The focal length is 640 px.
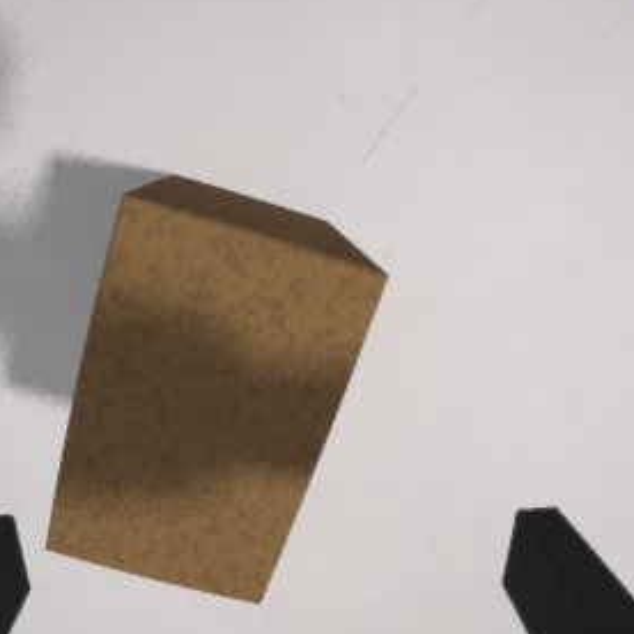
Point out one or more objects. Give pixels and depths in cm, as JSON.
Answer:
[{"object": "box", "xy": [207, 387], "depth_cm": 12.7}]

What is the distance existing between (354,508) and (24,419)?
0.14 meters

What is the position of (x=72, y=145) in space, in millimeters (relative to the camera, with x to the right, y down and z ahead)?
(-83, -60, 202)

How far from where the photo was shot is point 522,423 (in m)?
0.25

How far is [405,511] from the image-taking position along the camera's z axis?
25.3cm

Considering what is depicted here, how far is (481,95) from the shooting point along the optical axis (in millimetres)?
213

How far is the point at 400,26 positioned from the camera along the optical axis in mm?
204

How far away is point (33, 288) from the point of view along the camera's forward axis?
0.697 ft

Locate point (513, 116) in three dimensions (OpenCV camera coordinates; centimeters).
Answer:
(7.1, -7.3, 21.6)

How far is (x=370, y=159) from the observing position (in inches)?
8.46

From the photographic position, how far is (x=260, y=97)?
20.5cm

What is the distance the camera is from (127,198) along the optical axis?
116mm
